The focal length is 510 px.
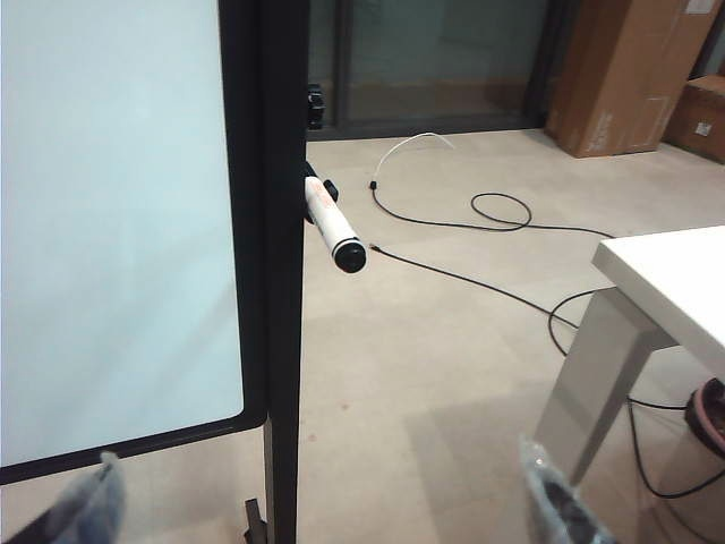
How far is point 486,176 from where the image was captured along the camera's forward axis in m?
2.309

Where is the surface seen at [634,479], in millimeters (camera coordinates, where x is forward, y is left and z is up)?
(1120, -576, -454)

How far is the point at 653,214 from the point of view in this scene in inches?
85.91

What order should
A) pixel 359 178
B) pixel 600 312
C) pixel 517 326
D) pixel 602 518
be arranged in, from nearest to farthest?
1. pixel 600 312
2. pixel 602 518
3. pixel 517 326
4. pixel 359 178

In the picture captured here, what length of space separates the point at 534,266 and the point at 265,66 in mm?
1659

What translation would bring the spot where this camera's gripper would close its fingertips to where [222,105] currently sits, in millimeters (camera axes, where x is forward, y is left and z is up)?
(144, 59, 113)

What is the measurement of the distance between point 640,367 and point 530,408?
0.844 metres

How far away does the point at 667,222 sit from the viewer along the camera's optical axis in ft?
7.022

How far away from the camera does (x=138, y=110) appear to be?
0.229 m

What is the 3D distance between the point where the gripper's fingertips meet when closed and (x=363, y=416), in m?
1.122

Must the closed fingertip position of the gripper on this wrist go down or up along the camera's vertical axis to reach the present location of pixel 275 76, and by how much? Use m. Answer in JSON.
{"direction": "up", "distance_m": 0.122}

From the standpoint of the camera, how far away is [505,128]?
270.5 cm

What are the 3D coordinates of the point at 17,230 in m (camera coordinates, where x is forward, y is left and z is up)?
(0.240, 0.163, 0.018)

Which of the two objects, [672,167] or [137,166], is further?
[672,167]

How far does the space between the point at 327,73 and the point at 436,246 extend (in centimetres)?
95.3

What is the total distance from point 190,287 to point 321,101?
125mm

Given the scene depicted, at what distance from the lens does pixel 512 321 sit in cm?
151.8

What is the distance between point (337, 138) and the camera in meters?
2.408

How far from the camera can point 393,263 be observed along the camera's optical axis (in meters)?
1.691

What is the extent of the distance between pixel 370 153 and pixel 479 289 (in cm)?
102.8

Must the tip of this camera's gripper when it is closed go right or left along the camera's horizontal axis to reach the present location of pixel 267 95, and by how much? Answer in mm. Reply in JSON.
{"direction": "left", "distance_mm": 36}

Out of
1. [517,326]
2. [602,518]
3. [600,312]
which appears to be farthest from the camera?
[517,326]

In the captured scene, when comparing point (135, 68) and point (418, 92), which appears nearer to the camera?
point (135, 68)

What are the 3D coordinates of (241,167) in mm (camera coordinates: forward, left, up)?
(254, 63, 51)

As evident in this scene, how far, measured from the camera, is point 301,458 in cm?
107.9

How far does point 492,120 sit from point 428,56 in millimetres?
507

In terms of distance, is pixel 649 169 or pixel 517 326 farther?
pixel 649 169
